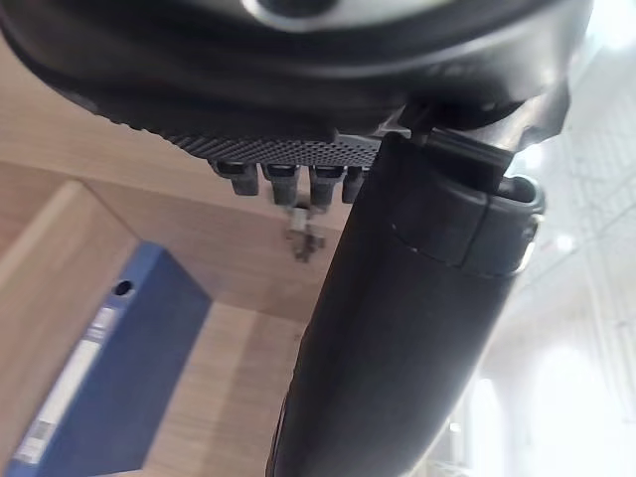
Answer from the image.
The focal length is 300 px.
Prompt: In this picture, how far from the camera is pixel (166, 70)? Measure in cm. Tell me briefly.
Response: Depth: 4.1 centimeters.

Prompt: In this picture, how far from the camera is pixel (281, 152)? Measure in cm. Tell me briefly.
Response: Depth: 9.6 centimeters.

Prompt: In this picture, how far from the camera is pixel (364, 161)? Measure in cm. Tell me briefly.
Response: Depth: 9.3 centimeters.

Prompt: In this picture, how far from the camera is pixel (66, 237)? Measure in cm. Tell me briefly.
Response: Depth: 32.0 centimeters.

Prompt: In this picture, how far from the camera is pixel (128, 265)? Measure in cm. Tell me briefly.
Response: Depth: 40.0 centimeters.

